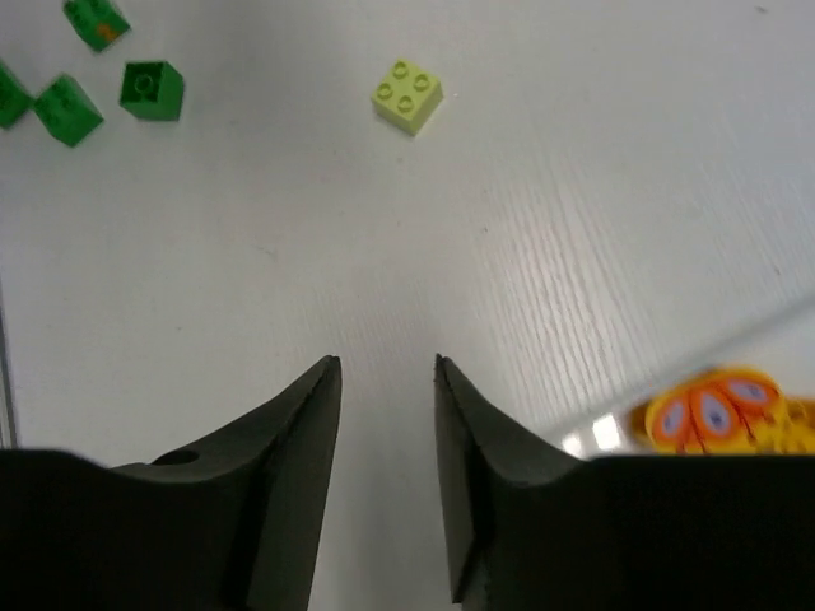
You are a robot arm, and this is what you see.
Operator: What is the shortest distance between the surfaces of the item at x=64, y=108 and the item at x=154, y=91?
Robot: 3 centimetres
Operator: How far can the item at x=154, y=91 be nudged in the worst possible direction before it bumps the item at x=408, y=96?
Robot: 14 centimetres
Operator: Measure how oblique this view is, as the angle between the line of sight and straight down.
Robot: 14°
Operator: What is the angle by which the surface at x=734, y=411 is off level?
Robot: 1°
